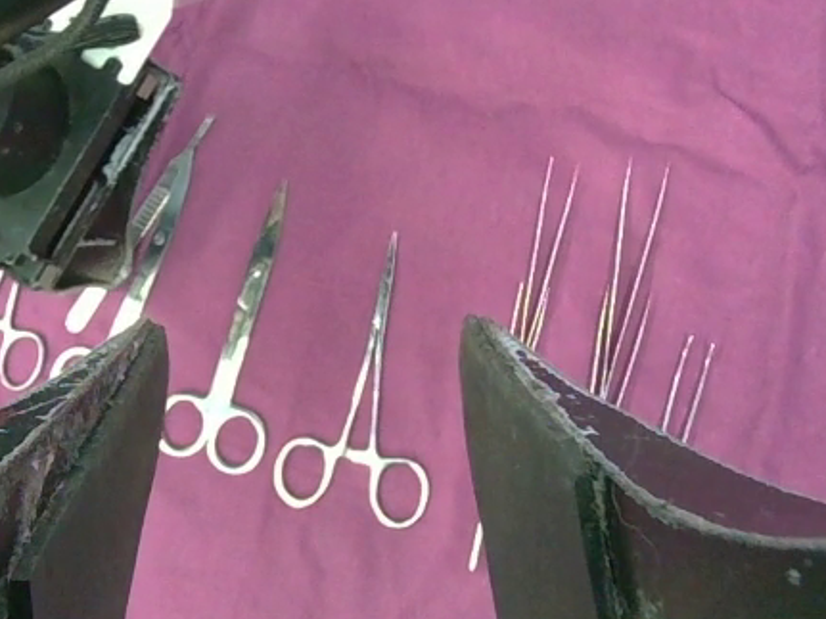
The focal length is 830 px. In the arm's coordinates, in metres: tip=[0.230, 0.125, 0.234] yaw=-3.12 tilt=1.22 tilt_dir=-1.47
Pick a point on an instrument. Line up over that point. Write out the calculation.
Instrument: pixel (336, 451)
Spot straight below the gripper: (428, 434)
Offset right in the picture ~ -0.040 m
Offset up in the picture ~ -0.006 m
Picture right, in the arm's axes = (cos(yaw), sin(yaw)) = (cos(-3.12), sin(-3.12)) = (-1.000, -0.022)
Picture up, in the arm's axes = (-sin(yaw), cos(yaw)) = (0.022, -1.000)
Move = offset right * picture right + offset up * picture up = -0.040 * (-1.000, -0.022) + (-0.006) * (0.022, -1.000) = (0.040, 0.007) m
Goal = tip + move = (0.230, 0.125) + (0.040, 0.007) = (0.270, 0.132) m
Length of the move = sqrt(0.040**2 + 0.007**2) = 0.041 m
Already lined up (within 0.02 m)? 0.041 >= 0.02, so no
